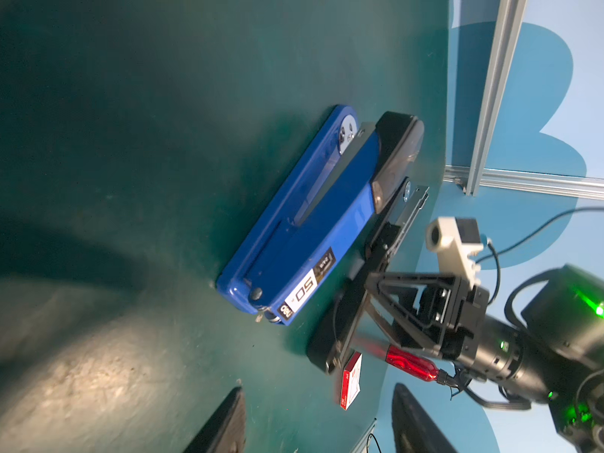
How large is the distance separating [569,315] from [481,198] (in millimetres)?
576

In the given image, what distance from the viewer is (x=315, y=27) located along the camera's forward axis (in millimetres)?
150

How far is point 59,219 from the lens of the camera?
0.08 m

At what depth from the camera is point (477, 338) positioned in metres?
0.19

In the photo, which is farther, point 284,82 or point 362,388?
point 362,388

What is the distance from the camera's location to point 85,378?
0.09 m

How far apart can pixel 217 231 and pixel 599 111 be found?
64.3 centimetres

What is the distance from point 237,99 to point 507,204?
30.49 inches

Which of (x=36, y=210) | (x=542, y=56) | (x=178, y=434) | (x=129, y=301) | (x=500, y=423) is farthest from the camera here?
(x=500, y=423)

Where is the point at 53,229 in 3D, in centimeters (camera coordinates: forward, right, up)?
(7.6, -6.9, -0.1)

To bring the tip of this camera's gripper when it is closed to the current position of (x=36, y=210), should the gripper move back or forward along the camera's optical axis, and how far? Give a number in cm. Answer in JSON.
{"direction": "back", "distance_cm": 1.6}

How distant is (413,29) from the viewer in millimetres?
273

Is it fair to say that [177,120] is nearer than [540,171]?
Yes

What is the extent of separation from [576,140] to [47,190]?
0.74 metres

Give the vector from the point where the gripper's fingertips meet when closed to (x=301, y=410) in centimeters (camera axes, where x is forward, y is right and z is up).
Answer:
(15.0, -0.5, -11.3)

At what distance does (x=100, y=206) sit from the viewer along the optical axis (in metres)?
0.08

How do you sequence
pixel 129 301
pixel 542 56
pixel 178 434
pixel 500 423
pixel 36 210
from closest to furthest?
pixel 36 210 < pixel 129 301 < pixel 178 434 < pixel 542 56 < pixel 500 423

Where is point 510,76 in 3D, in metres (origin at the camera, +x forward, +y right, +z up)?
(0.419, 0.348, 0.233)

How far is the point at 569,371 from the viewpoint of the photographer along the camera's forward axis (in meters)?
0.19

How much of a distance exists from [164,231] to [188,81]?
0.170ft

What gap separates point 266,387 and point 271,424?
4.2 centimetres

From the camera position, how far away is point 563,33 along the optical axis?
34.6cm

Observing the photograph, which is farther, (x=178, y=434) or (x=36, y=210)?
(x=178, y=434)

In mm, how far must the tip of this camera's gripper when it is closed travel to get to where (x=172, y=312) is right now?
68

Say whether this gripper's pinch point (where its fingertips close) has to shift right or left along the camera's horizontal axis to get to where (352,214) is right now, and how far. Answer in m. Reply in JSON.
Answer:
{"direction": "right", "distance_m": 0.021}

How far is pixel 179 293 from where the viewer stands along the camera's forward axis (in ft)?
0.36

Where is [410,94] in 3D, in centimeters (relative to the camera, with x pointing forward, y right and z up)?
(31.4, 13.4, 15.0)
